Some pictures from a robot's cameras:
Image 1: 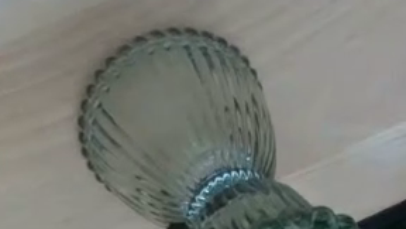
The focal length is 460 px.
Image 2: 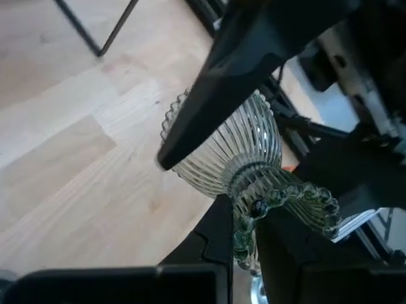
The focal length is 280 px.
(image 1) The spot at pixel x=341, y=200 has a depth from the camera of 196 mm.
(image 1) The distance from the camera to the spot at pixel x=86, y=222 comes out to 165 mm.
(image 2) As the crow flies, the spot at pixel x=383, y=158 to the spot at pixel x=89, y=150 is 298 mm.
